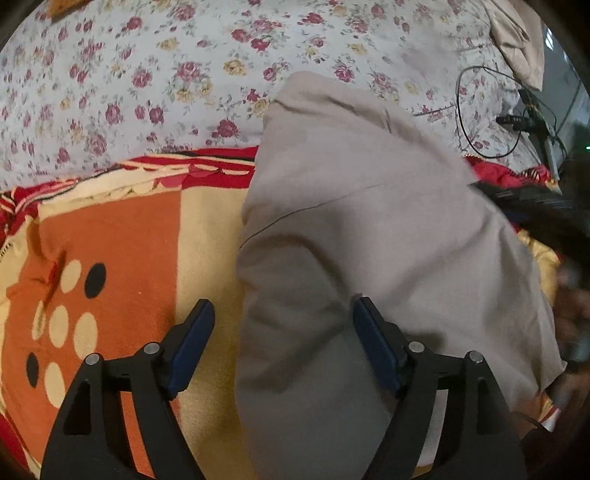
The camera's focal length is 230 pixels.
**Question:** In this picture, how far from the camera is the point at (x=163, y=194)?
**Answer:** 21.2 centimetres.

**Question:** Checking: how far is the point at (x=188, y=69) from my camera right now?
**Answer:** 19.4 centimetres.

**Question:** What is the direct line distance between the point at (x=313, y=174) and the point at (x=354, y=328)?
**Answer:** 9.8 centimetres.

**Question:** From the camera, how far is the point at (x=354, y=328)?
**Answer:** 11.0 centimetres.

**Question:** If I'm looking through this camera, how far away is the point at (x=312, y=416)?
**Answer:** 8.3 centimetres.

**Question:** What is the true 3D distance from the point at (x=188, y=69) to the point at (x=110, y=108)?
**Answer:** 11.3 centimetres.

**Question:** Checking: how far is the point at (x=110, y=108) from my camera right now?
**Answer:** 18.7 centimetres.

